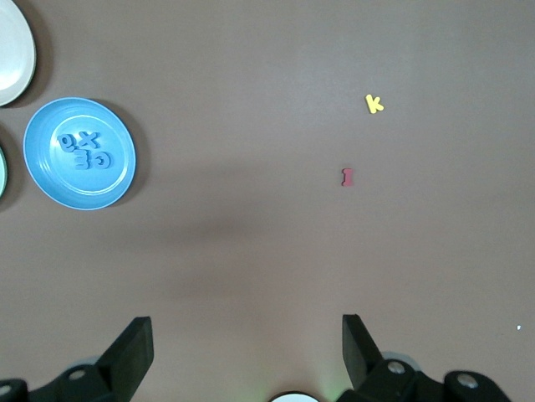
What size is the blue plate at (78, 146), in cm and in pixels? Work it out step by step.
Physical size ≈ 19.7 cm
Opposite edges: (24, 154), (135, 154)
Apparent size = 135 - 24 = 111 px
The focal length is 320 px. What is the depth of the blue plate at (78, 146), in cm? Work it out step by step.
Distance = focal length · physical size / apparent size = 320 · 19.7 / 111 = 56.8 cm
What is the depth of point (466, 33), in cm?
53.7
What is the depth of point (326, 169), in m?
0.594
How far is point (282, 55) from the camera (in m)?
0.550
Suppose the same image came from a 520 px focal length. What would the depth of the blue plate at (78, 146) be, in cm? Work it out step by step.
Distance = focal length · physical size / apparent size = 520 · 19.7 / 111 = 92.3 cm
